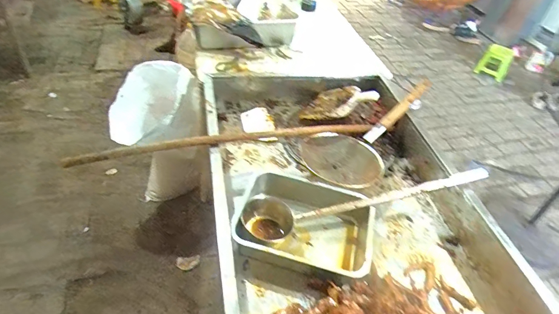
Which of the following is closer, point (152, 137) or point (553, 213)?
point (152, 137)

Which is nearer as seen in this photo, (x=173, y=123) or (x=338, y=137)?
(x=338, y=137)

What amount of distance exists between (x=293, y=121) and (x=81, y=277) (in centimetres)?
121.5

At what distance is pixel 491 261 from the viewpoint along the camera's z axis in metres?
1.056

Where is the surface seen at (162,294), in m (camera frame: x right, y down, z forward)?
(-0.541, 0.633, 1.660)

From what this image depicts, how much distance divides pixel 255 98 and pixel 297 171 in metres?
0.466

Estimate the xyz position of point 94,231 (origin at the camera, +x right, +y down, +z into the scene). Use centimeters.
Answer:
(-94.7, 38.4, 184.8)

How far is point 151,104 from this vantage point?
5.524 feet

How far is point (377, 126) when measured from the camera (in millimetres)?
1380

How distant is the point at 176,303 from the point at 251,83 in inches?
41.26

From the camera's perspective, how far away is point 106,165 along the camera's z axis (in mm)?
2143

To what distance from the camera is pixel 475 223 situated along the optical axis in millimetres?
1109

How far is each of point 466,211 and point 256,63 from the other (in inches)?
40.62

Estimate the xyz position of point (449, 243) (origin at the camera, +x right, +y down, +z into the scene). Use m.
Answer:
(0.556, 0.284, 1.178)

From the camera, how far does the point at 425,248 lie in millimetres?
1140

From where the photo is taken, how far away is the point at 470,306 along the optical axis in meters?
1.009

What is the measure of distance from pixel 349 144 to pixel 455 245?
51.0cm

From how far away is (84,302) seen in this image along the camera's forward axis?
155.9 cm

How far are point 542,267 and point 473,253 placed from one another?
109.2 centimetres

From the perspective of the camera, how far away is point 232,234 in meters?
0.955

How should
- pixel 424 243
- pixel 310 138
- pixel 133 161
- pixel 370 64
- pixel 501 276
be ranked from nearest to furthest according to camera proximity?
pixel 501 276
pixel 424 243
pixel 310 138
pixel 370 64
pixel 133 161

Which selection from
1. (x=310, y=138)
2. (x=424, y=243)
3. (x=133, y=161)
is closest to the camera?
(x=424, y=243)

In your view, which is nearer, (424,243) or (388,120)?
(424,243)
